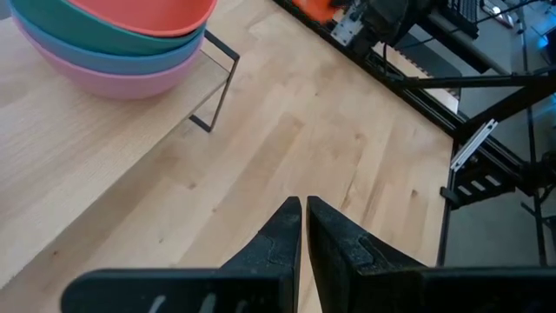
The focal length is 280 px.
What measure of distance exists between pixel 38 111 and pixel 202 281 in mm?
316

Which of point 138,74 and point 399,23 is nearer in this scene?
point 138,74

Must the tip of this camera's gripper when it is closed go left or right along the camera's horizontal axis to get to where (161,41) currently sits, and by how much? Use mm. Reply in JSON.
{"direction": "left", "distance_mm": 105}

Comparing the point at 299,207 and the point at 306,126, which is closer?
the point at 299,207

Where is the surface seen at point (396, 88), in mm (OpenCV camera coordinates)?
(310, -189, 746)

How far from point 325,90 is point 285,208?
596mm

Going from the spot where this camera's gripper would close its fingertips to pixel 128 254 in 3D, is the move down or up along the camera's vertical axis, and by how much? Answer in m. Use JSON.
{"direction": "down", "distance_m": 0.104}

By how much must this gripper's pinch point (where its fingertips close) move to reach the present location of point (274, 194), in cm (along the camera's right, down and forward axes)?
(-2.1, 4.1, 37.3)

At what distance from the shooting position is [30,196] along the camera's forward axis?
0.228 metres

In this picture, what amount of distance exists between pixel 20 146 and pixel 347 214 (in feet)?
1.530

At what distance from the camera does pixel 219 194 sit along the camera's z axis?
444 mm

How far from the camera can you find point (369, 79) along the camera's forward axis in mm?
735

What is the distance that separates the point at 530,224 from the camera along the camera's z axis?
2.090 meters

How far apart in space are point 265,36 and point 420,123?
45.7 centimetres

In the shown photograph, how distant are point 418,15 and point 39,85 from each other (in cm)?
103.8

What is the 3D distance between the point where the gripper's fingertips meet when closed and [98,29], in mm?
197

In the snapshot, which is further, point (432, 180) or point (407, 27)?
point (407, 27)

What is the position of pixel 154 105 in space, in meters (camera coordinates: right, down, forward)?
(-0.138, -0.059, 0.307)

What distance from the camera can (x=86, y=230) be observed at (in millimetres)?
354

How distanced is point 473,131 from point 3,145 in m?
0.896

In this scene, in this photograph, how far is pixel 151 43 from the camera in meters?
0.219

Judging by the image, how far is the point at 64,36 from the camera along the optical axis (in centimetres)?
19.7

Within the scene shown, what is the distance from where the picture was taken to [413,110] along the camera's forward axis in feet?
2.484

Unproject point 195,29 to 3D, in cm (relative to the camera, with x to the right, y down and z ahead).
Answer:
(-7.4, -11.2, 24.3)

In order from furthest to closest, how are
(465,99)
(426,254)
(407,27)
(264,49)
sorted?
1. (407,27)
2. (465,99)
3. (264,49)
4. (426,254)

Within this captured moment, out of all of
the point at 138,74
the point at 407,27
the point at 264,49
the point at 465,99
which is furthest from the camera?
the point at 407,27

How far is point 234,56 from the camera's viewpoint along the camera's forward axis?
0.341 m
